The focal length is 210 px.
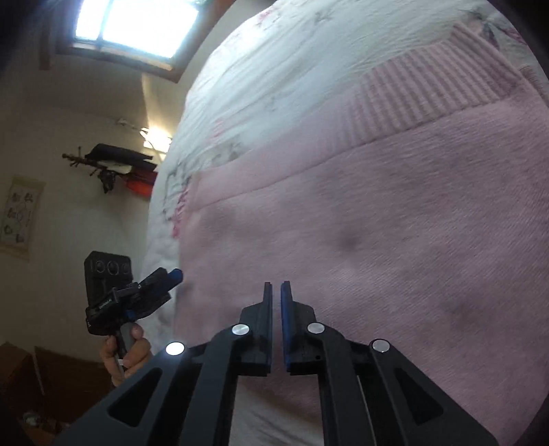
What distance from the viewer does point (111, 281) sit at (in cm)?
25.4

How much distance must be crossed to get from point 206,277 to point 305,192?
17.5 centimetres

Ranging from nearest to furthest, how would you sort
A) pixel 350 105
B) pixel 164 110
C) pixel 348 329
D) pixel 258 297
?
pixel 348 329
pixel 350 105
pixel 258 297
pixel 164 110

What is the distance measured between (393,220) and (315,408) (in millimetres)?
149

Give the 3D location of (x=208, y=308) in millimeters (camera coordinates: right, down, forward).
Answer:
(-87, 99, 253)

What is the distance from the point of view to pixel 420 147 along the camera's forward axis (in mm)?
97

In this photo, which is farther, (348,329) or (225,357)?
(348,329)

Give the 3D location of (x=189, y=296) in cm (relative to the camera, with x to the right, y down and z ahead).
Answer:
(-12.9, 9.5, 29.0)

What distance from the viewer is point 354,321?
0.379ft

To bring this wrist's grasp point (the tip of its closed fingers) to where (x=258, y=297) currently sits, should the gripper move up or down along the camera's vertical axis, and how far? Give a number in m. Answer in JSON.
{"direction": "down", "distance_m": 0.024}

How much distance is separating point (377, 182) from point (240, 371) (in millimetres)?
130

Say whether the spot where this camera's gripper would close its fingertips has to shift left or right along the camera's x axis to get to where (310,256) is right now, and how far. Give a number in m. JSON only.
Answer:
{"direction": "right", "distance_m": 0.026}

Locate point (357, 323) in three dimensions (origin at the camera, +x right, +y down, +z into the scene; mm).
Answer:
(51, 55, 113)

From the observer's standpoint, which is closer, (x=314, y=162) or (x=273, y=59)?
(x=314, y=162)

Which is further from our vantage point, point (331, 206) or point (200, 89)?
point (200, 89)

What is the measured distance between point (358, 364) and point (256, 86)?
1.279ft

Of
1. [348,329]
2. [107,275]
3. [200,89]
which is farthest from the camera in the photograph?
[200,89]

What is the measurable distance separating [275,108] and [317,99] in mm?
79

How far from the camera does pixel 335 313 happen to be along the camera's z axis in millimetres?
128

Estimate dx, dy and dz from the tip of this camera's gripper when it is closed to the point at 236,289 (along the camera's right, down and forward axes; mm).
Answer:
(-42, 24, 90)

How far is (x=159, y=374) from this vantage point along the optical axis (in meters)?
0.053

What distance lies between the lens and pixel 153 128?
2.094 m

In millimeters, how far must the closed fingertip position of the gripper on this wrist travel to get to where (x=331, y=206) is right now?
73

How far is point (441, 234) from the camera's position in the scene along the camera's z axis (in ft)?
0.283

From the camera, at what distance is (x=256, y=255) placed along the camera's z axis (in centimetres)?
20.8

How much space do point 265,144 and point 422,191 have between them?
0.614ft

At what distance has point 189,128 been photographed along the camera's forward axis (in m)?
0.539
